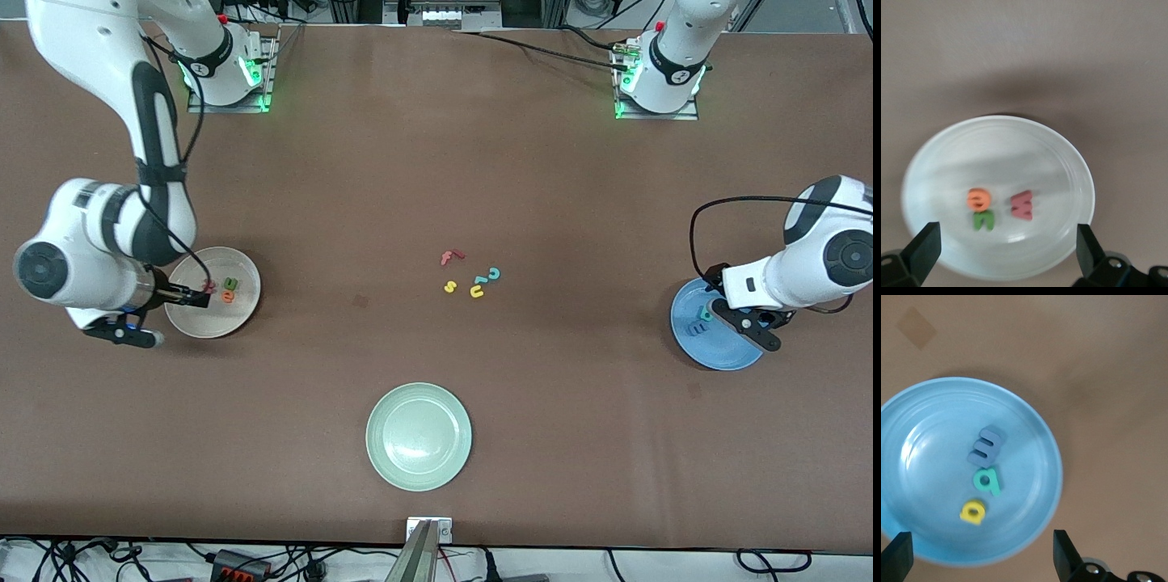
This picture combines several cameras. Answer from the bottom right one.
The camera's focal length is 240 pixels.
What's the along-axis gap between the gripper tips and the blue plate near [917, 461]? Approx. 8.4cm.
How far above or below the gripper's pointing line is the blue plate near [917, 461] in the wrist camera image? Up: 3.8cm.
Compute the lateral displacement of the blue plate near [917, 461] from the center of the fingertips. Left: 7.4cm.
